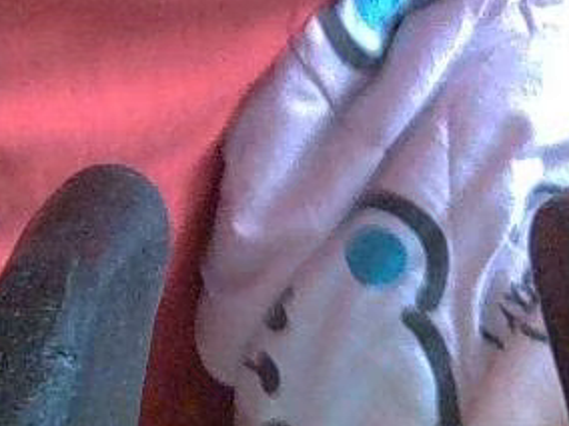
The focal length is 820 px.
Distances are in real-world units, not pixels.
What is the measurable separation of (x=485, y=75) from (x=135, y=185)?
26.8 centimetres

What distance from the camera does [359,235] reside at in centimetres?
35.5

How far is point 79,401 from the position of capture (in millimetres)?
66

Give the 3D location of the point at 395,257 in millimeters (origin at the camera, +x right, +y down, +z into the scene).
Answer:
(47, 19, 351)

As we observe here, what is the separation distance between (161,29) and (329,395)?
8.85 inches

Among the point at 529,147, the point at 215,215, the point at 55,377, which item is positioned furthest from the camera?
the point at 215,215

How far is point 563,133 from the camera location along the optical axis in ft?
1.11

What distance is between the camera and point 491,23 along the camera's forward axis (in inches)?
13.55

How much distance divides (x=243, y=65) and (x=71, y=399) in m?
0.24

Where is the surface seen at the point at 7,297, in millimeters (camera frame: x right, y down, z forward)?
(-25, 7, 72)

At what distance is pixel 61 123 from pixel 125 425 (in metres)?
0.13

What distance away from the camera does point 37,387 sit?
0.207ft

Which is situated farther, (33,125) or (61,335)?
(33,125)

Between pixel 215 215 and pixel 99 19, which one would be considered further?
pixel 215 215

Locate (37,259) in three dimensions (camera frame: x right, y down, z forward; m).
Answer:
(-0.024, 0.004, 0.078)

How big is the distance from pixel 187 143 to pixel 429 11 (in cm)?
12.2

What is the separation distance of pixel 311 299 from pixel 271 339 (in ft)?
0.12

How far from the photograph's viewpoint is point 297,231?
36.4cm

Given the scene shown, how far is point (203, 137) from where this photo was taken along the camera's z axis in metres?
0.33

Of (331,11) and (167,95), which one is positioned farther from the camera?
(331,11)

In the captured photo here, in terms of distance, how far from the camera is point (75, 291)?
7.3 centimetres

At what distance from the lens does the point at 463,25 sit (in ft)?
1.12

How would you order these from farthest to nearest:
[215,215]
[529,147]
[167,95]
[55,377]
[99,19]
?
[215,215]
[529,147]
[167,95]
[99,19]
[55,377]
